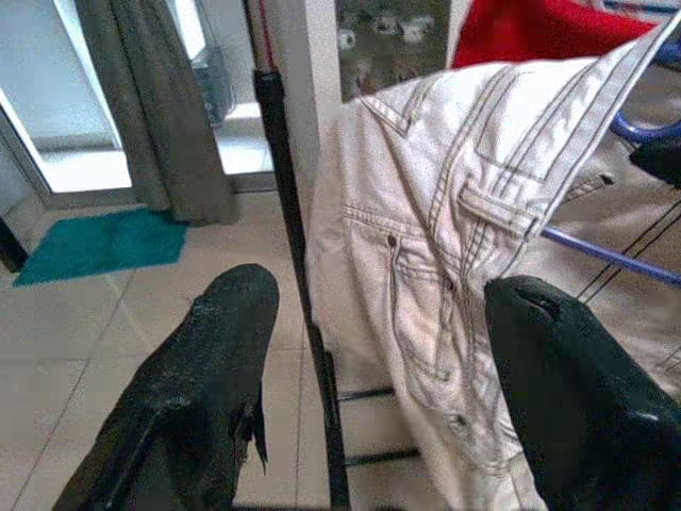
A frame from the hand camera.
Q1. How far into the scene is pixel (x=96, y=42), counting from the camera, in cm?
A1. The z-distance from the camera to pixel (x=96, y=42) is 106.3 cm.

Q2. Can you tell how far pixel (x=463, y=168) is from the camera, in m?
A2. From where the picture was taken, pixel (x=463, y=168) is about 0.249 m away.

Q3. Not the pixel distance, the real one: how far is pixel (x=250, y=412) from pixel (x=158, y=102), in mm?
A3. The direct distance between pixel (x=250, y=412) and pixel (x=158, y=102) works out to 1248 mm.

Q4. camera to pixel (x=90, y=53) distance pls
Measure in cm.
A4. Pixel (x=90, y=53) has a depth from the camera of 109.3 cm.

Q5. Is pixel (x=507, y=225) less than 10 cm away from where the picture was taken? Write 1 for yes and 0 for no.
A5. 0

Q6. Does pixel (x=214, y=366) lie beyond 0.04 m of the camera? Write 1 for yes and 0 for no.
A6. 1

